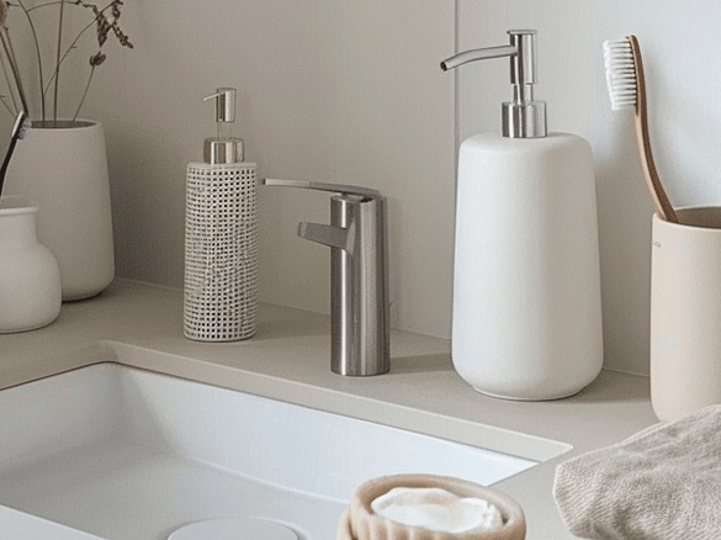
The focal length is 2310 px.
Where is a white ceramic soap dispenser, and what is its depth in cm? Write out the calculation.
Position in the image: (525, 248)
Edges: (518, 31), (533, 397)
Apparent span = sqrt((533 - 518)^2 + (397 - 31)^2) = 366 px
Real span: about 19.0 cm
Depth = focal length * real span / apparent span = 2310 * 19.0 / 366 = 119.9 cm
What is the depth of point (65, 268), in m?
1.394
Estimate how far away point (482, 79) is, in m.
1.308
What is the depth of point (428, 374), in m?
1.264
